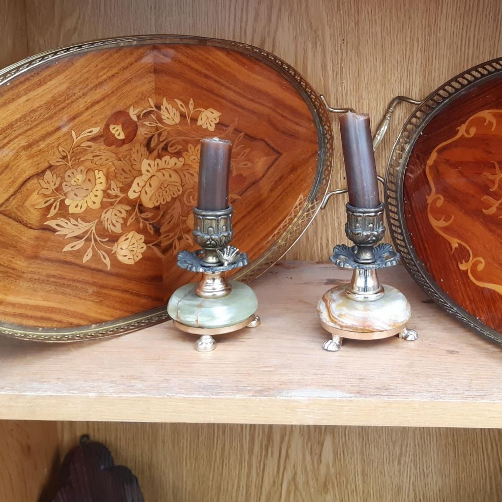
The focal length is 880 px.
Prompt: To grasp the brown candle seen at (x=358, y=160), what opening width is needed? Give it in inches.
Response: 1.0 in

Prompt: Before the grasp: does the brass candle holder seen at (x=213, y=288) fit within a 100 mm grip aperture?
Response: Yes

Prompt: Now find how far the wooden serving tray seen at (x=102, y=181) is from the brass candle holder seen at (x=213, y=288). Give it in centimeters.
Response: 14.2 cm

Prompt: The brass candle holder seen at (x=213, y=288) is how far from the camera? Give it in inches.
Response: 31.4 in

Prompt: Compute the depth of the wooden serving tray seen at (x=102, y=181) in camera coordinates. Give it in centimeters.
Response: 80.8 cm

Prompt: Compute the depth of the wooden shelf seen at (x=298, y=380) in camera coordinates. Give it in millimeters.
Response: 738 mm

